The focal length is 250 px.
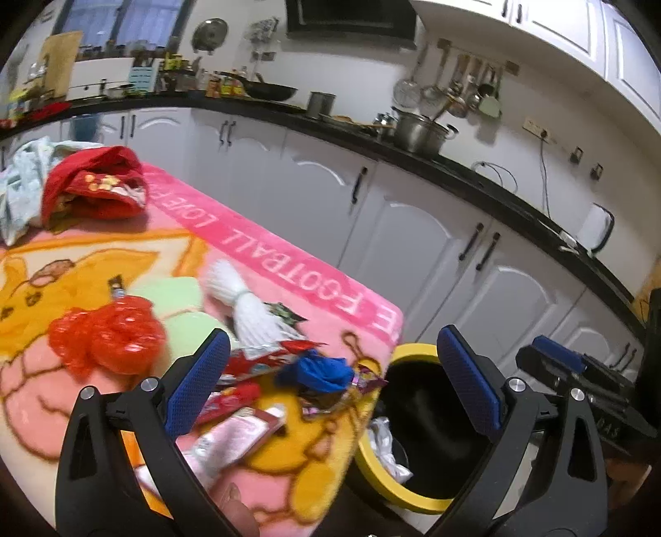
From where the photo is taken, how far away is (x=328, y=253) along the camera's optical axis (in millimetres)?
960

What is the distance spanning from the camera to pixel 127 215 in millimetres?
300

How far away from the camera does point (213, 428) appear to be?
147 mm

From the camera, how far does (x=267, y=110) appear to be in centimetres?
89.3

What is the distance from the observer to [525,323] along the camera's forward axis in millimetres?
616

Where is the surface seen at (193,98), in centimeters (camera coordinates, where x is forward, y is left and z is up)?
(113.0, 82.5, 98.4)

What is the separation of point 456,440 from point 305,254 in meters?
0.439

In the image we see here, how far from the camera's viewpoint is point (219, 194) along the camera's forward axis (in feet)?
4.053

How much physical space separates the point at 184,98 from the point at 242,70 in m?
0.641

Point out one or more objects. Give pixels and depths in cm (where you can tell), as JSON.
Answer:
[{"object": "bin", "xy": [413, 413], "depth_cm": 42.0}, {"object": "red cloth", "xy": [91, 186]}, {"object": "pink packet", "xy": [235, 438], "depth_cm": 13.6}, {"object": "pink blanket", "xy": [288, 269], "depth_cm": 36.7}, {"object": "red crinkled bag", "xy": [103, 335]}]

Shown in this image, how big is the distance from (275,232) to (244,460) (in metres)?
0.997

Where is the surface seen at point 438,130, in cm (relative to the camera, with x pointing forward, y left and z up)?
(86.6, -43.8, 53.7)

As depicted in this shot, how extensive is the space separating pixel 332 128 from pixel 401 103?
0.601 meters

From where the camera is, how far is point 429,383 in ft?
1.263

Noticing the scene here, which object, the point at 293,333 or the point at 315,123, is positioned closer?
the point at 293,333

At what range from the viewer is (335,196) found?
865 millimetres

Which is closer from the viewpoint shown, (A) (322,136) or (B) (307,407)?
(B) (307,407)
